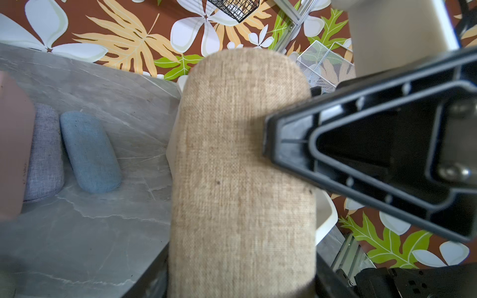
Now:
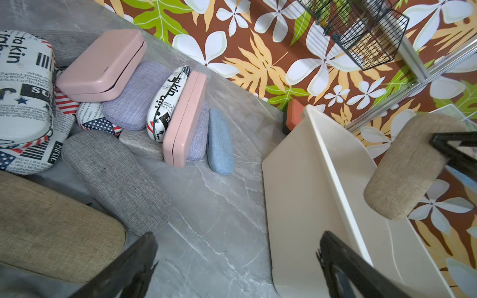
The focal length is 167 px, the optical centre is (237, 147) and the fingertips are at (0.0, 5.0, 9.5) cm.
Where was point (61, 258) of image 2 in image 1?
out of view
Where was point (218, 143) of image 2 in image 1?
[84, 157]
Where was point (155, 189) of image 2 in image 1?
out of view
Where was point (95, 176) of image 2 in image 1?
out of view
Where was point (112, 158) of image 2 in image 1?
out of view
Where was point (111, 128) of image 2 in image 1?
out of view
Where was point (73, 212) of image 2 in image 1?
out of view
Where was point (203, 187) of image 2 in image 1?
[80, 219]
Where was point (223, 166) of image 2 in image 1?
[100, 183]
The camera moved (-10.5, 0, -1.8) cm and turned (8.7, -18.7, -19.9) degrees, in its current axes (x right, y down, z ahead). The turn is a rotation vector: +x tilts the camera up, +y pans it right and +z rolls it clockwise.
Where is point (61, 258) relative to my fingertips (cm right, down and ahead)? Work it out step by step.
In image 1: out of view, so can't triangulate
Estimated depth ≈ 15.6 cm
Right of the camera ≈ -16.5 cm
Down from the camera ≈ 9.8 cm
From the fingertips = (right, down, depth) − fingertips = (-16.5, 9.8, 15.6) − (0.0, 5.0, 9.5) = (-16.5, 4.8, 6.1) cm
Would the fingertips close on that exact spot? no
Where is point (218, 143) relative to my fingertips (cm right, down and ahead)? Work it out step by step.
In image 1: (84, 157)
Lens distortion: small
Without the rotation = (84, 157) rotated by (-8.7, 18.7, 19.9) degrees = (163, 143)
Parallax in x = 163 − 218 = -55 px
Pixels from centre = 163 − 237 = -74 px
Depth = (focal length × move right − pixels from centre × move ahead) / parallax = (167 × (-10.5) − (-74) × (-1.8)) / (-55) = (-1753.5 − 133.2) / (-55) = -1886.7 / (-55) = 34.3 cm
Right of the camera ≈ -3.8 cm
Down from the camera ≈ -0.7 cm
From the fingertips = (right, down, depth) − fingertips = (-3.8, -0.7, 34.3) − (0.0, 5.0, 9.5) = (-3.8, -5.7, 24.8) cm
Would the fingertips close on that exact spot? no
